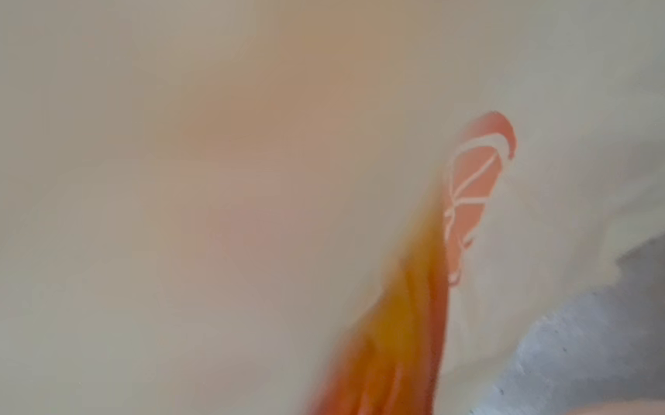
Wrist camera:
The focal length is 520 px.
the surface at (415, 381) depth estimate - 67 mm.
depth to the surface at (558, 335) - 193 mm.
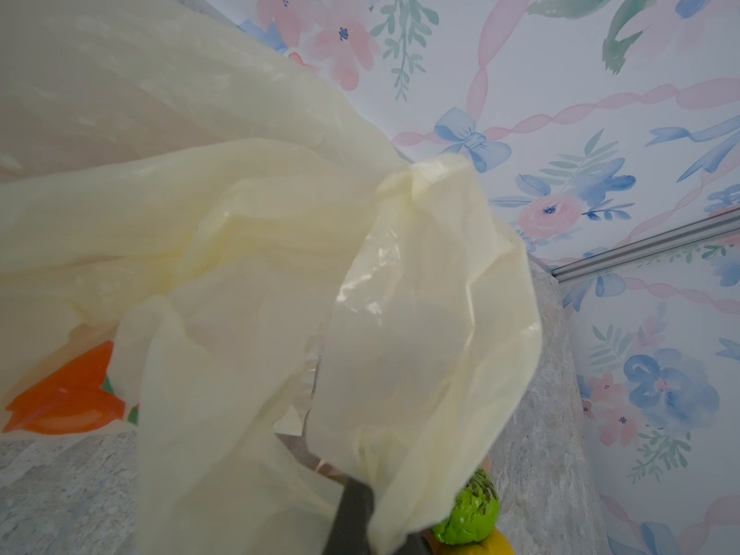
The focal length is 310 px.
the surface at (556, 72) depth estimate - 397 mm.
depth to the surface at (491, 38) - 367 mm.
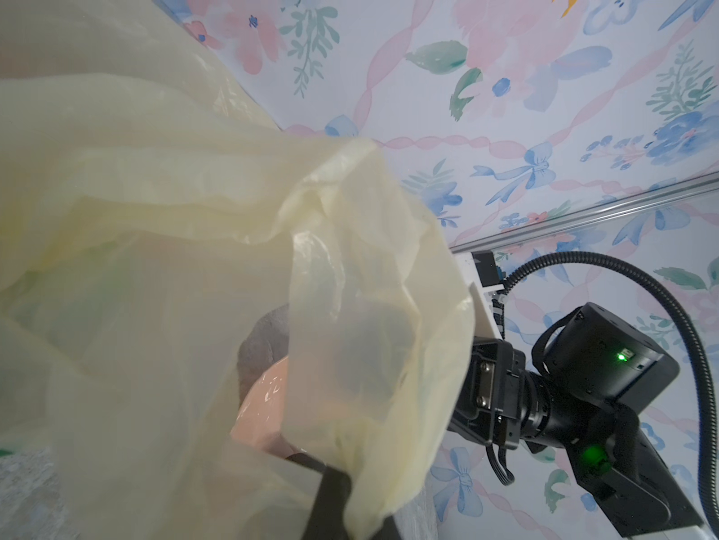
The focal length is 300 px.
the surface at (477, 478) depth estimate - 763 mm.
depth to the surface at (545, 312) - 817 mm.
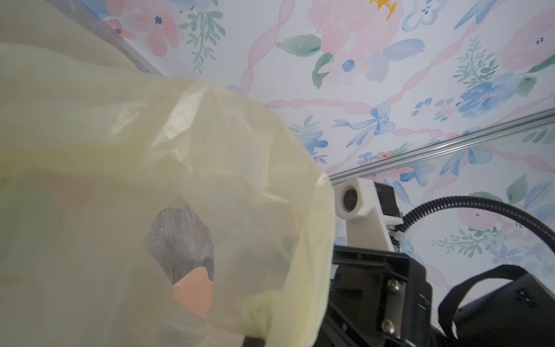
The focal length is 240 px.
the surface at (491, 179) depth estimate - 789 mm.
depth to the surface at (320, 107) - 644 mm.
